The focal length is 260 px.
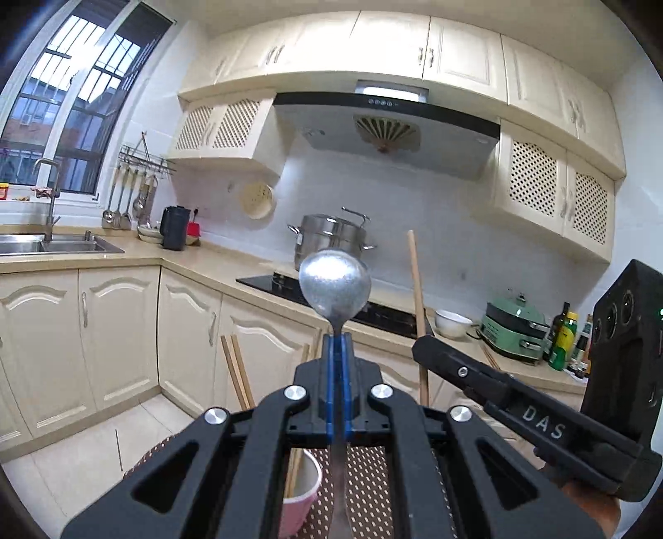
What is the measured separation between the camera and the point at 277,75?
94.1 centimetres

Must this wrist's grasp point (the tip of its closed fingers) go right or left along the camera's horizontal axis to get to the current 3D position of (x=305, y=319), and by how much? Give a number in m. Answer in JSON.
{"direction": "left", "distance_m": 0.089}

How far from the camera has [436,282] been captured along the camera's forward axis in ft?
4.00

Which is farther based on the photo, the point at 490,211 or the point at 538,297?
the point at 538,297

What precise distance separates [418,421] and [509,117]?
123.5 cm

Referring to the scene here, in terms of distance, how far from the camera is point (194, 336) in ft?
3.06

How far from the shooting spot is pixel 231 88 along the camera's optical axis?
1086 mm

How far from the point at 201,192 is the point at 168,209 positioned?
558 millimetres

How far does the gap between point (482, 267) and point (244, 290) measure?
1.12 m

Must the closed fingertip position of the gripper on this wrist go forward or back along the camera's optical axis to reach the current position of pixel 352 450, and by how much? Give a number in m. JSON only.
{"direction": "forward", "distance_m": 0.223}

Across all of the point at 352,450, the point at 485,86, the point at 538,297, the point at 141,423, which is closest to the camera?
the point at 352,450

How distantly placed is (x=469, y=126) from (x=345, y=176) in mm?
759

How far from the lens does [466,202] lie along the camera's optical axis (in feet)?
3.77

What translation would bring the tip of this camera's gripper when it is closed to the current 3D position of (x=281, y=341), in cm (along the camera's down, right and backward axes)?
(17.6, -17.2, -68.6)

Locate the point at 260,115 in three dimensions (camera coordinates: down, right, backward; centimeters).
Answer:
(-83.1, -37.5, -108.1)

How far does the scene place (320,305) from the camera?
128mm

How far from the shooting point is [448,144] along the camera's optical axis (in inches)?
34.06

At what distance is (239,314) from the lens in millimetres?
858

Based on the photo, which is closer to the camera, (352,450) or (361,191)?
(352,450)

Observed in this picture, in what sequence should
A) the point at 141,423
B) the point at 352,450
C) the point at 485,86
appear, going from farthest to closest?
the point at 141,423
the point at 485,86
the point at 352,450

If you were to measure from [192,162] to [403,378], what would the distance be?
1636 millimetres

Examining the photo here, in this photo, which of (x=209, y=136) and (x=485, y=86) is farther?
(x=209, y=136)

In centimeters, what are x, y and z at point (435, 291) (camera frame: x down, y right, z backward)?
(7.2, 51.5, -122.5)

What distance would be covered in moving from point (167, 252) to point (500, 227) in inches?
66.37

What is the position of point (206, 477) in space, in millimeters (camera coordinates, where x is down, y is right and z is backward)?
(48, -31, -42)

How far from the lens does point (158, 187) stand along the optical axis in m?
1.33

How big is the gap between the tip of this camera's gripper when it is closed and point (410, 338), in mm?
707
